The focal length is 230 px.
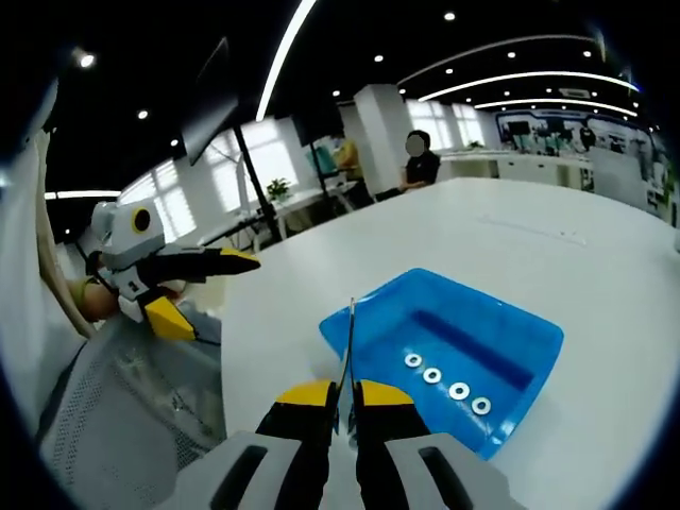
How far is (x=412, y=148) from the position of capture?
1.811 meters

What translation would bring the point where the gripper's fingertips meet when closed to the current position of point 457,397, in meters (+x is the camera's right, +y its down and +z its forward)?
(0.085, 0.036, 0.013)

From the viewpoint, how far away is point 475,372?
0.152 meters

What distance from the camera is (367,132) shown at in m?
3.783

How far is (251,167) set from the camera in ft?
2.747

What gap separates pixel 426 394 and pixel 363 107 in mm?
4632

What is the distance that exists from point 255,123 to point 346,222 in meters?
4.159

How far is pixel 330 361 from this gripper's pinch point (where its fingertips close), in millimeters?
103

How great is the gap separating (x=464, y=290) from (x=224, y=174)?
172.88 inches

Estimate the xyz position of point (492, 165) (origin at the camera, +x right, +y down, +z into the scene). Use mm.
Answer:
(2353, -1688, 2646)

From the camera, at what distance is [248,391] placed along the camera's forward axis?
0.206 metres

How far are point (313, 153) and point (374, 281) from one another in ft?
5.626

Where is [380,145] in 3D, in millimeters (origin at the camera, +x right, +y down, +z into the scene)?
(713, -2394, 3679)

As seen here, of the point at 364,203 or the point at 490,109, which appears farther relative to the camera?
the point at 490,109

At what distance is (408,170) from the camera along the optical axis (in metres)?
2.030

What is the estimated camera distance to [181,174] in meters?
3.074

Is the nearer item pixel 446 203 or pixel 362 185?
pixel 446 203

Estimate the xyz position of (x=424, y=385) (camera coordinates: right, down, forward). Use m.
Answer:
(0.068, 0.094, 0.161)

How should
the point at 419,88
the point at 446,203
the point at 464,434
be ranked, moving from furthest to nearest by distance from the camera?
the point at 419,88
the point at 446,203
the point at 464,434

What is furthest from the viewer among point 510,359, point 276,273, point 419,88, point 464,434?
point 419,88

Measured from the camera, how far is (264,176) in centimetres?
376.9

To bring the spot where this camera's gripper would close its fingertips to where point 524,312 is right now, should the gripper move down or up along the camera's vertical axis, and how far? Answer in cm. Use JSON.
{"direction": "up", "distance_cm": 3.2}

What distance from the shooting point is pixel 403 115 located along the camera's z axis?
3.371 metres

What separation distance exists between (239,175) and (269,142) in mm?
3582

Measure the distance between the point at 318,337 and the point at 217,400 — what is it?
155mm

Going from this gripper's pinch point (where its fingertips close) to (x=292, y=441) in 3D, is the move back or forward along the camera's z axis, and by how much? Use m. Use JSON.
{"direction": "back", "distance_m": 0.074}

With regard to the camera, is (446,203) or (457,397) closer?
(457,397)
